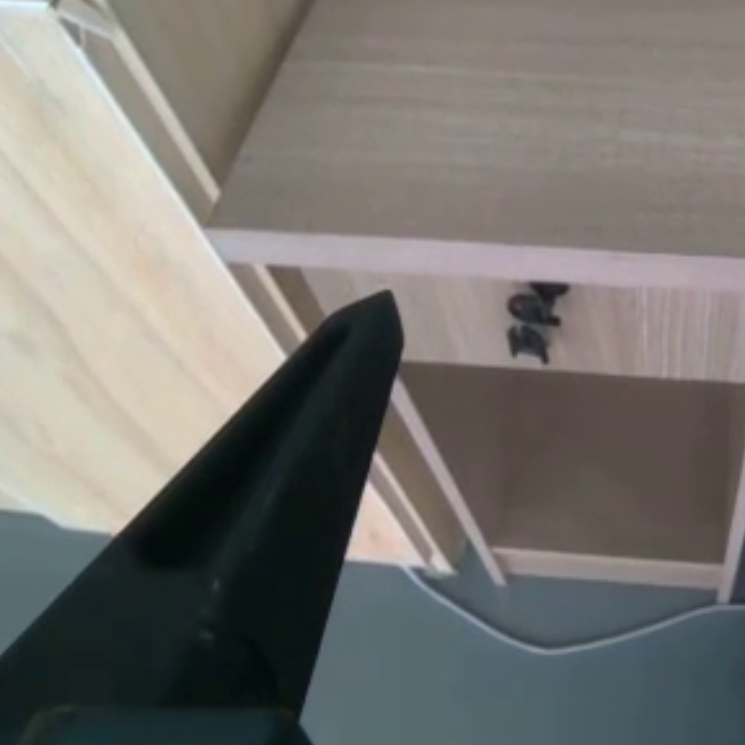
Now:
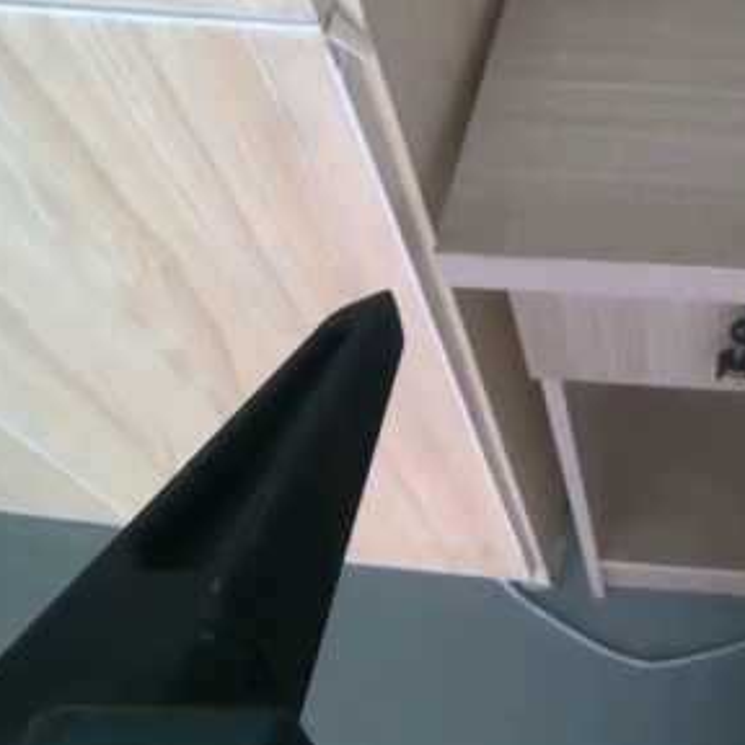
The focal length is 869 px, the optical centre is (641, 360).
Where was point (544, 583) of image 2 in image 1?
[446, 570]
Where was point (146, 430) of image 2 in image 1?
[13, 413]
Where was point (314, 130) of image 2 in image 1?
[75, 108]
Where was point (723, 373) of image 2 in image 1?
[517, 350]
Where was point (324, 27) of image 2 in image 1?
[52, 3]
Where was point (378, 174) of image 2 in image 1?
[151, 152]
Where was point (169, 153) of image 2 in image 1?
out of view
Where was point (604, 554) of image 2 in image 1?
[493, 541]
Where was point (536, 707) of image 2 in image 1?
[432, 692]
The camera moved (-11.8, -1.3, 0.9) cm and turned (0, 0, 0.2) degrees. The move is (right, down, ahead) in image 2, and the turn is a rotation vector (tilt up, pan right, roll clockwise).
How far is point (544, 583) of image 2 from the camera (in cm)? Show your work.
Same point in image 1: (446, 570)
Lens distortion: small
Corrected for the turn = (446, 570) rotated by (0, 0, -0.2) degrees = (447, 571)
Disparity in x = 447 - 544 = -97 px
Pixels from centre = 447 - 641 = -194 px
Depth = (focal length × move right - pixels from centre × move ahead) / disparity = (869 × (-11.8) - (-194) × 0.9) / (-97) = (-10254.2 - (-174.6)) / (-97) = -10079.6 / (-97) = 103.9 cm
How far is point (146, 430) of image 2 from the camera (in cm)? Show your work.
Same point in image 1: (13, 413)
Lens distortion: small
Corrected for the turn = (13, 413) rotated by (0, 0, -0.2) degrees = (13, 415)
Disparity in x = 13 - 146 = -133 px
Pixels from centre = 13 - 641 = -628 px
Depth = (focal length × move right - pixels from centre × move ahead) / disparity = (869 × (-11.8) - (-628) × 0.9) / (-133) = (-10254.2 - (-565.2)) / (-133) = -9689 / (-133) = 72.8 cm
